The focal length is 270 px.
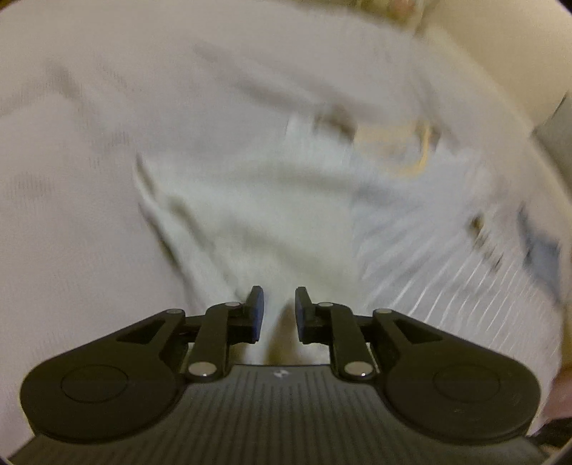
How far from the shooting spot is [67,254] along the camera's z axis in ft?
0.417

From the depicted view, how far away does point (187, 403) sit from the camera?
48 mm

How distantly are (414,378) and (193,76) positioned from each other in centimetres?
31.0

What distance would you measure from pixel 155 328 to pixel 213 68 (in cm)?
28.9

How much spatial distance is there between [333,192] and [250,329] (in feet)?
0.598

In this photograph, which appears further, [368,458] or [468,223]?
[468,223]

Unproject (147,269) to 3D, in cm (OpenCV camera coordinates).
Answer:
(-8.9, 2.2, 15.2)

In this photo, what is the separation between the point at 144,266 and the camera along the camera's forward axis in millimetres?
152

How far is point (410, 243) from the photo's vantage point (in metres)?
0.268

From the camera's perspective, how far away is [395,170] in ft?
1.031

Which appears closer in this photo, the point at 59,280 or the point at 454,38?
the point at 59,280

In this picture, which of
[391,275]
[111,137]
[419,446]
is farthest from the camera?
[391,275]

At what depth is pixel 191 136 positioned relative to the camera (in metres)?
0.212

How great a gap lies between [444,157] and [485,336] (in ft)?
1.023

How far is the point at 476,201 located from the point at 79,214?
541 mm

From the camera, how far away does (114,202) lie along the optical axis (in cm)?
15.8

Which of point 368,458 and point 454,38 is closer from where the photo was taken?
point 368,458

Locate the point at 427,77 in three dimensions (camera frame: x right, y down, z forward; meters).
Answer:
(0.381, -0.428, 0.560)

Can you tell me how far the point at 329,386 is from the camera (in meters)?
0.056

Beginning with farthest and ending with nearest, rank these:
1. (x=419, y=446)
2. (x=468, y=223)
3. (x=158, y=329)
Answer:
1. (x=468, y=223)
2. (x=158, y=329)
3. (x=419, y=446)

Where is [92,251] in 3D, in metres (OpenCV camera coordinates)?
(-0.124, 0.010, 0.137)

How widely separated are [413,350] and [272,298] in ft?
0.429

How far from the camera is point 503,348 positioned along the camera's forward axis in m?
0.244
